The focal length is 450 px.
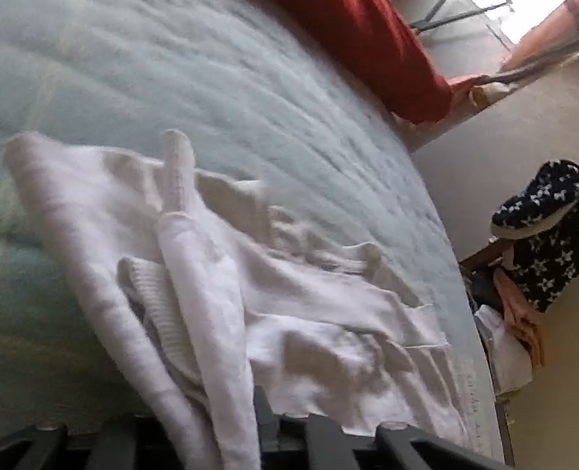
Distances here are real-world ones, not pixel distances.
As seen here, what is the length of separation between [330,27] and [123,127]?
0.606m

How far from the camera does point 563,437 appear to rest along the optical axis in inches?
48.17

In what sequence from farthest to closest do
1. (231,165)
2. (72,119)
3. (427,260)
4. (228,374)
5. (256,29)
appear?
1. (427,260)
2. (256,29)
3. (231,165)
4. (72,119)
5. (228,374)

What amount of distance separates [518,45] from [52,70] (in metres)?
2.072

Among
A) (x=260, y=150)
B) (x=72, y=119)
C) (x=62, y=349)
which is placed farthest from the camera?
(x=260, y=150)

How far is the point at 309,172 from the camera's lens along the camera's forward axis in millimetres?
365

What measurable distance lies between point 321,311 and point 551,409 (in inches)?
58.43

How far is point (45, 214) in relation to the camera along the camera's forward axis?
0.100m

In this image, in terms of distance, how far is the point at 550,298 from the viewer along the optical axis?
1.302 metres

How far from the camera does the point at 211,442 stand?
90mm

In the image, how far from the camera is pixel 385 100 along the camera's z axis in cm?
91.7

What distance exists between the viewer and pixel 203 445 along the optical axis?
8.8 centimetres

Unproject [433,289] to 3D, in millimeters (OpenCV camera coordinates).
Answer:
(179, 63, 531)

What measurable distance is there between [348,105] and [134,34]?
0.403 meters

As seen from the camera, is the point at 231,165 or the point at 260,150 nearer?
the point at 231,165

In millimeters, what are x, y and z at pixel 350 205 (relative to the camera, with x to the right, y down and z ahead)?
(55, -27, 403)

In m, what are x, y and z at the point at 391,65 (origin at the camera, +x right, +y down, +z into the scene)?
(0.212, -0.343, 0.841)

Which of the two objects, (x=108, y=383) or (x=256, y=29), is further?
(x=256, y=29)

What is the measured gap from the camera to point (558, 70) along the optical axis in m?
1.621

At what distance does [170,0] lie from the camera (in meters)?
0.349

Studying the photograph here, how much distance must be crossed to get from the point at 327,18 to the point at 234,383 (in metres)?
0.729

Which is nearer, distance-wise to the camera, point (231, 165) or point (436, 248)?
point (231, 165)

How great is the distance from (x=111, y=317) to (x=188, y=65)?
256 mm
